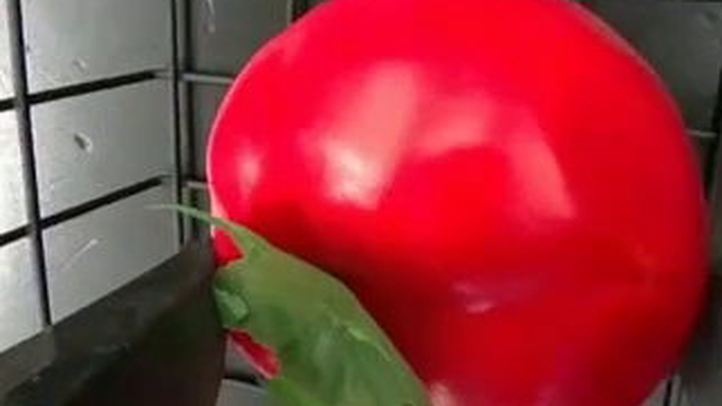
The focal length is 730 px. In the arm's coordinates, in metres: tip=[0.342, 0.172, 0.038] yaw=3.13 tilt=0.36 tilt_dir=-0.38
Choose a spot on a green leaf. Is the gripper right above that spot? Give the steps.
Green leaf: at (324, 335)
Spot straight below the gripper: (450, 270)
Offset right in the picture ≈ -0.005 m
Offset up in the picture ≈ 0.005 m (as if seen from straight overhead; perspective puts the point's pixel below the landing spot)
Picture right, in the arm's axes = (cos(yaw), sin(yaw)) = (cos(3.13), sin(3.13)) = (-1.000, 0.012)
Picture up, in the arm's axes = (-sin(yaw), cos(yaw)) = (-0.012, -1.000)
Move = offset right * picture right + offset up * picture up = -0.005 * (-1.000, 0.012) + 0.005 * (-0.012, -1.000) = (0.005, -0.005) m
New position = tip + move = (0.342, 0.172) + (0.005, -0.005) = (0.347, 0.167) m
Length of the move = sqrt(0.005^2 + (-0.005)^2) = 0.007 m
Lined up (within 0.02 m)? 0.007 < 0.02, so yes
